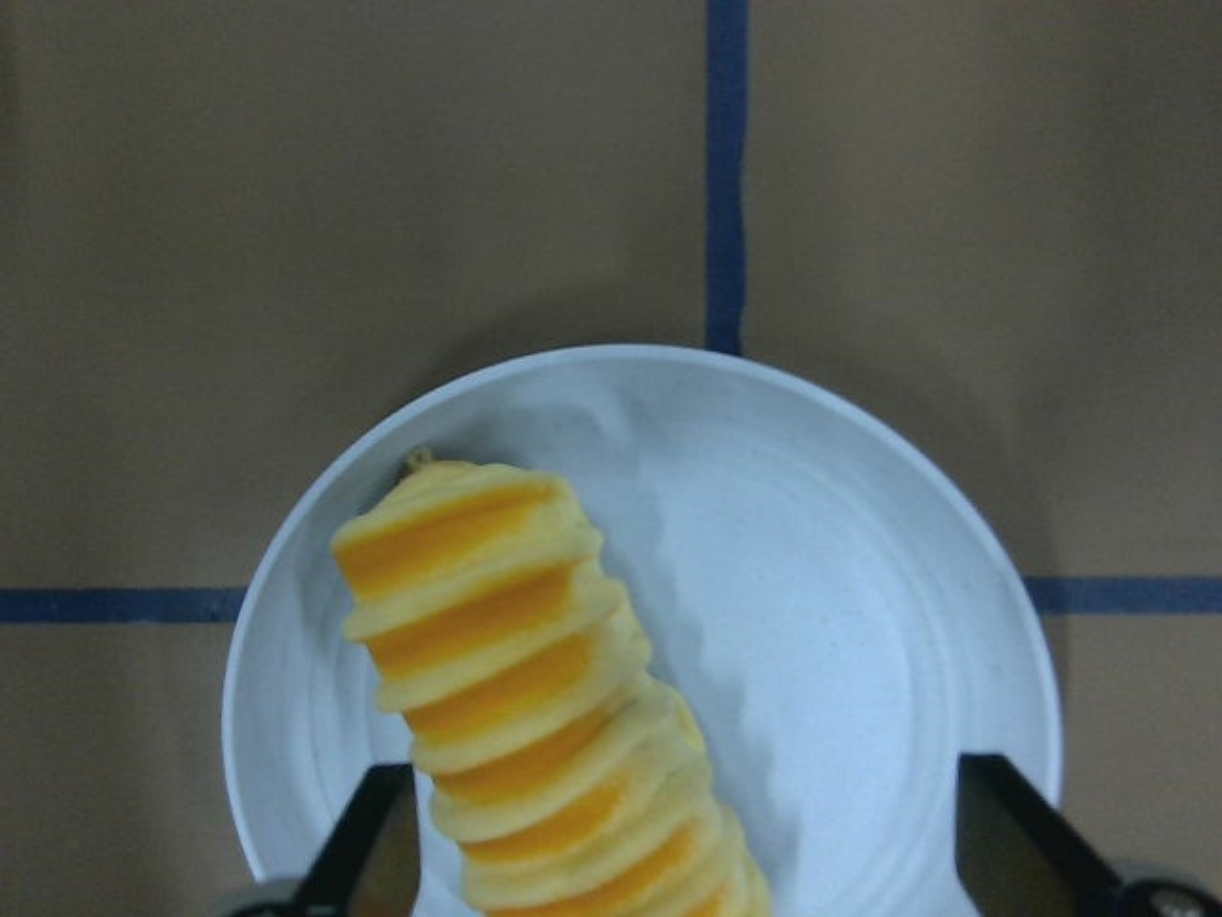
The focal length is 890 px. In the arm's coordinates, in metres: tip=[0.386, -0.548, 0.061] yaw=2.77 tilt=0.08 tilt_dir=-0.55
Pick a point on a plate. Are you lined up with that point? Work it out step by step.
Plate: pixel (837, 612)
Going straight down, the gripper lands at: (684, 662)
Gap right in the picture ≈ 0.039 m
Gap up in the picture ≈ 0.014 m
Picture right, in the arm's axes = (cos(yaw), sin(yaw)) = (cos(2.77), sin(2.77)) = (-0.932, 0.363)
Picture up, in the arm's axes = (-sin(yaw), cos(yaw)) = (-0.363, -0.932)
Move = gap right * picture right + gap up * picture up = 0.039 * (-0.932, 0.363) + 0.014 * (-0.363, -0.932) = (-0.041, 0.001) m
Target = tip + move = (0.386, -0.548) + (-0.041, 0.001) = (0.345, -0.547) m
Length of the move = sqrt((-0.041)^2 + 0.001^2) = 0.041 m
Lined up (within 0.02 m)? 0.041 >= 0.02, so no
